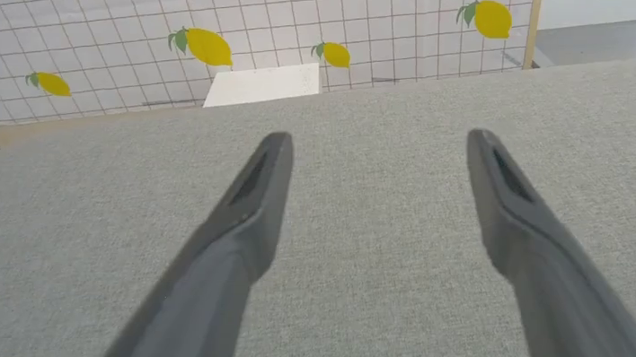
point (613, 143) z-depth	29.6 cm
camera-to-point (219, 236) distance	8.0 cm
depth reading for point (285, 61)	90.7 cm
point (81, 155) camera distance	39.5 cm
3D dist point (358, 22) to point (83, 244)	68.9 cm
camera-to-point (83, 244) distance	30.7 cm
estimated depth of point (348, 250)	26.4 cm
